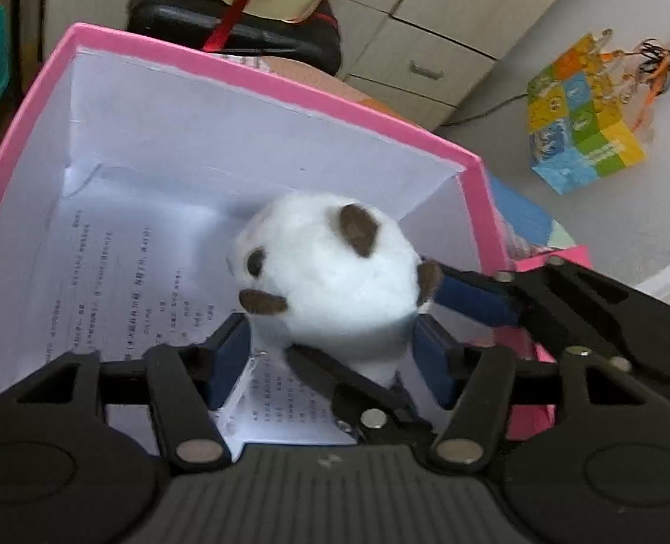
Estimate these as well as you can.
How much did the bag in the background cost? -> I can't tell what it cost from this photo.
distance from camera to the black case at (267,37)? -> approx. 0.581 m
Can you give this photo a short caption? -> A robot gripper holds a white plush toy with dark brown patches over an open box.
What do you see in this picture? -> I see my black gripper around a white and brown soft toy in a pink-edged box with printed text inside, with drawers, a black case and a colourful bag in the background.
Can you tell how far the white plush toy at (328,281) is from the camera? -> approx. 0.137 m
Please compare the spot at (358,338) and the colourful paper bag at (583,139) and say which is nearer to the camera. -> the spot at (358,338)
